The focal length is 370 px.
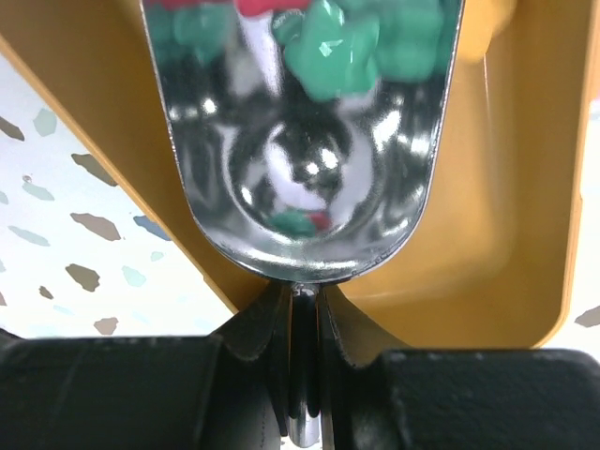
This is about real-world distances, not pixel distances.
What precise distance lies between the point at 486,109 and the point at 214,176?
0.088 metres

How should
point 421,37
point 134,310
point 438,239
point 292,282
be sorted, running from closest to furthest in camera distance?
point 421,37
point 292,282
point 438,239
point 134,310

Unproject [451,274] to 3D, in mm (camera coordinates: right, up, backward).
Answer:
(64, -19, -163)

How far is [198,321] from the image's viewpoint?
201 mm

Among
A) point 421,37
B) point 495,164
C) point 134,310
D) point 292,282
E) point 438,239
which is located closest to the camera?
point 421,37

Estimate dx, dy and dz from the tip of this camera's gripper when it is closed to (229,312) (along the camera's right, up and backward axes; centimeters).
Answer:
(-4.0, -2.5, -4.6)

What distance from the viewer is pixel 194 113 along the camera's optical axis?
8.5cm

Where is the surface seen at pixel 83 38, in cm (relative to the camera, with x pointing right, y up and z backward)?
(-5.4, 4.6, -8.7)

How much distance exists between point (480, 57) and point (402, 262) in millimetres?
85

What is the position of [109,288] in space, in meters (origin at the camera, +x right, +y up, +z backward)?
(-0.100, -0.029, -0.185)

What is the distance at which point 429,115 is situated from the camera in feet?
0.280

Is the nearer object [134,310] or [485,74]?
[485,74]

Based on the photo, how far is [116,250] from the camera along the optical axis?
168mm

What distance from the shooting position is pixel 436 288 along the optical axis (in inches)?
6.57

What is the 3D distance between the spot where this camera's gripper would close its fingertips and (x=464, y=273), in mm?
71

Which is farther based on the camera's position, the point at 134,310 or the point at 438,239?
the point at 134,310

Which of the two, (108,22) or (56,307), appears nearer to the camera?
(108,22)

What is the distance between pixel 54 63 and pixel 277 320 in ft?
0.250

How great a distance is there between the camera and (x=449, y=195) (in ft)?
0.456

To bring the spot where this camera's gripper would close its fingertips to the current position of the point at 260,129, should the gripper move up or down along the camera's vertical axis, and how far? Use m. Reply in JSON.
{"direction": "up", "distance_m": 0.042}

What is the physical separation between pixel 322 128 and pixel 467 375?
0.222ft

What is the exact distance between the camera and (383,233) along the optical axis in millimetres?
96

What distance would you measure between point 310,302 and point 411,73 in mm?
65

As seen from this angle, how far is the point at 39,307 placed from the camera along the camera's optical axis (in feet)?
0.648

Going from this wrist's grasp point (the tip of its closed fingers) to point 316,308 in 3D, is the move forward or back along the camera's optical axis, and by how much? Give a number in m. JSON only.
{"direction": "back", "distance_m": 0.046}

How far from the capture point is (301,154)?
0.090m

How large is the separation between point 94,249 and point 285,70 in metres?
0.134
